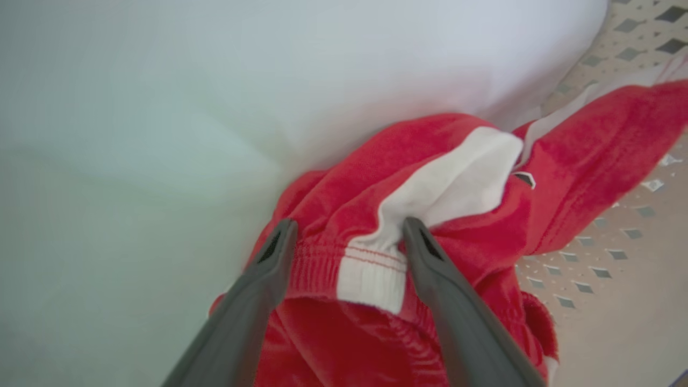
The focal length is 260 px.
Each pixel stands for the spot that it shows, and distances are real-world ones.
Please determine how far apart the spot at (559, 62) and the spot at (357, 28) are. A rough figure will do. approximately 0.12 m
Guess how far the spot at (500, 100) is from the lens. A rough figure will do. approximately 0.15 m
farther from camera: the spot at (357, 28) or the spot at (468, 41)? the spot at (468, 41)
